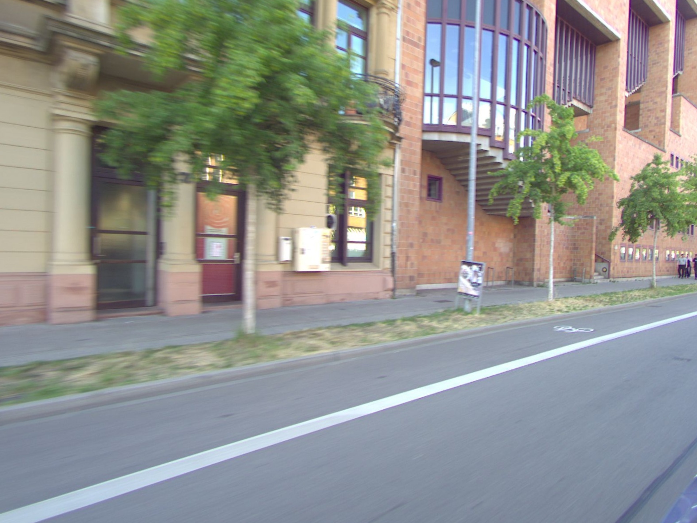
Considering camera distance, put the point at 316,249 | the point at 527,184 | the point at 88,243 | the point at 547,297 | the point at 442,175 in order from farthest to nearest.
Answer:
the point at 442,175 > the point at 547,297 > the point at 527,184 > the point at 316,249 > the point at 88,243

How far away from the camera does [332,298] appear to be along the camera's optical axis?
1144cm

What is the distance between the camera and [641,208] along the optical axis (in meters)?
18.7

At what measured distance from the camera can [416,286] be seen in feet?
50.5

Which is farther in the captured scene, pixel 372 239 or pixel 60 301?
pixel 372 239

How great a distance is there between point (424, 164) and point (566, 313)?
678 cm

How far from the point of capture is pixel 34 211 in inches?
295

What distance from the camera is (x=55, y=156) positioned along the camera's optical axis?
7.67 metres

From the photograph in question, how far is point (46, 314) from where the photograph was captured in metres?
7.58

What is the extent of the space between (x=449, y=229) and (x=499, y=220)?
330 centimetres

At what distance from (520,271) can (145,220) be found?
15.4 m

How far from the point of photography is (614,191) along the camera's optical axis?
2381 cm

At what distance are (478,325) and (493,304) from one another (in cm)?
312

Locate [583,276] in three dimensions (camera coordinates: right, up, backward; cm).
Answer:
(1222, -76, -2273)

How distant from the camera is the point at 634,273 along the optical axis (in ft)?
84.7

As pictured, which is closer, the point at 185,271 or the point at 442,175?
the point at 185,271

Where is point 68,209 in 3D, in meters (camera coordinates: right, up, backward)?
(-4.80, 0.85, -7.64)

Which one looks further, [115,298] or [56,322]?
[115,298]

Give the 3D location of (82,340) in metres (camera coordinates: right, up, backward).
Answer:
(-3.89, -1.11, -6.54)

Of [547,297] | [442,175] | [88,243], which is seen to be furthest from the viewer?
[442,175]

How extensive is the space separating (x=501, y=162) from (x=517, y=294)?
4.29m

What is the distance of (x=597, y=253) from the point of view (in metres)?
22.4

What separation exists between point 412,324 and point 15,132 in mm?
7662
